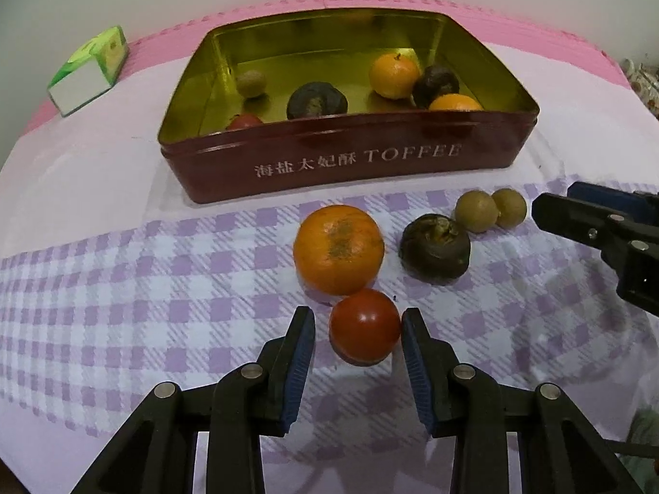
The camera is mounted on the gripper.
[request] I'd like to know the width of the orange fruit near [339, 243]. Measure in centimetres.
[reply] 4 centimetres.
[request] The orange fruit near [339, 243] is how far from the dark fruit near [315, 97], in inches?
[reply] 4 inches.
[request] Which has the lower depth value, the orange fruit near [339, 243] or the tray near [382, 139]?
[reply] The orange fruit.
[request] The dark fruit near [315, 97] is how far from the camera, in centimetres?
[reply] 17 centimetres.
